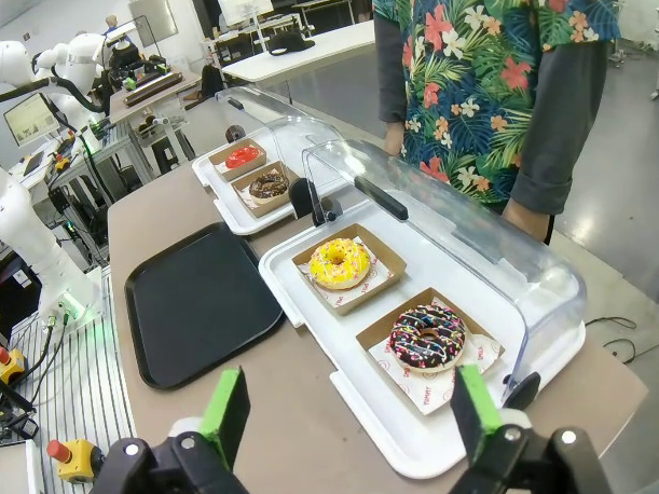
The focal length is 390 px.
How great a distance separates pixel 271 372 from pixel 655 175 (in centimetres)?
225.4

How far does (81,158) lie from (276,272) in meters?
1.535

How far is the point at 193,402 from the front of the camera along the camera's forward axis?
48.5cm

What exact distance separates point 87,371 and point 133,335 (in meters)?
0.176

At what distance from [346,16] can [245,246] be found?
4.616 meters

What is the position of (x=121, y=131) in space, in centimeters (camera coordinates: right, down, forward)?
(-102.5, -58.0, 170.3)

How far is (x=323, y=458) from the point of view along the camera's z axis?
41.3cm

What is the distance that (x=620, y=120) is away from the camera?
209.3 centimetres

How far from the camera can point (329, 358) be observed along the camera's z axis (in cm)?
51.1

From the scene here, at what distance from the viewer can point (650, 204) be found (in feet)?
4.903

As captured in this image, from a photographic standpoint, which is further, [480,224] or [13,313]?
[13,313]

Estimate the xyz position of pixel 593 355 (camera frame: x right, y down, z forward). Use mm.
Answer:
(307, 123, 372)

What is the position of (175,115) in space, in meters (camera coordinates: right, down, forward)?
(-0.811, -0.696, 1.895)

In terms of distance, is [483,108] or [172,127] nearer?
[483,108]

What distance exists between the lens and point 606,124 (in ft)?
6.880

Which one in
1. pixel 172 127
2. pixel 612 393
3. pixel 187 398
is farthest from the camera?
pixel 172 127

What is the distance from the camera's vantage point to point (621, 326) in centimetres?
112.4

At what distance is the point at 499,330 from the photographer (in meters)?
0.447

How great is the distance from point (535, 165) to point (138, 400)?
0.665 m

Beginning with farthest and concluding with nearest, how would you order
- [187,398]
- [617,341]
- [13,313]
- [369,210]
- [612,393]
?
[13,313]
[617,341]
[369,210]
[187,398]
[612,393]

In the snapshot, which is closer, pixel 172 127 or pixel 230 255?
pixel 230 255

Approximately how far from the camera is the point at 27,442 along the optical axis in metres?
0.512

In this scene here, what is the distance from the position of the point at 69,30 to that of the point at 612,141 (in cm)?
619.3
